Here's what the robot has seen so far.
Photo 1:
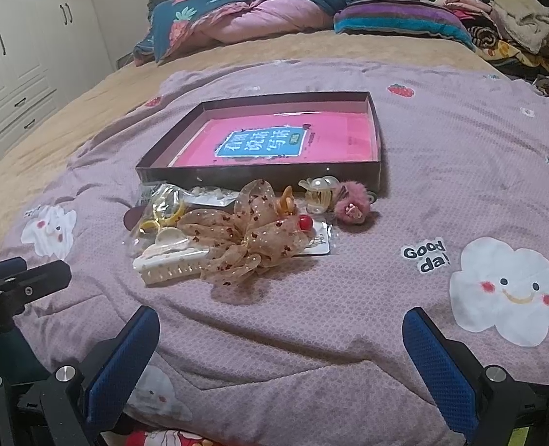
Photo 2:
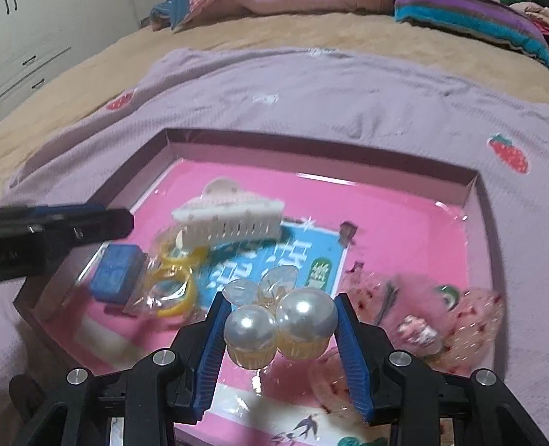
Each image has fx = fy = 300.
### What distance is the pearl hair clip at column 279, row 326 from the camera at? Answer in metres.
Approx. 0.098 meters.

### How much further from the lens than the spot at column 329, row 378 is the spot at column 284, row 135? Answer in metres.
Approx. 0.123 meters.

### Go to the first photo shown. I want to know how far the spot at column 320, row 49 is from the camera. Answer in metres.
Approx. 0.879 meters.

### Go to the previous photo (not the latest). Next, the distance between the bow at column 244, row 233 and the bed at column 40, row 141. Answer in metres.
Approx. 1.084 meters.

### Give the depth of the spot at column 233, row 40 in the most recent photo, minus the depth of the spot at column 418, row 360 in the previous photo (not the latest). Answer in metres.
0.613 meters.

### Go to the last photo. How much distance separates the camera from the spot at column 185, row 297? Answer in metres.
Approx. 0.176 meters.

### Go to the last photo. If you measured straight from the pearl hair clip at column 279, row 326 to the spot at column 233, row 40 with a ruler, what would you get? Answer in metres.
Approx. 0.824 meters.

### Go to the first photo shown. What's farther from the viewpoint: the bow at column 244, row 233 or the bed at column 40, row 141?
The bed.

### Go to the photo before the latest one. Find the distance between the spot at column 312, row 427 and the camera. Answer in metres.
Approx. 0.198 meters.

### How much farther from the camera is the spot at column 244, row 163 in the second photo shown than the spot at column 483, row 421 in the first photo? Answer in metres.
0.235 meters.

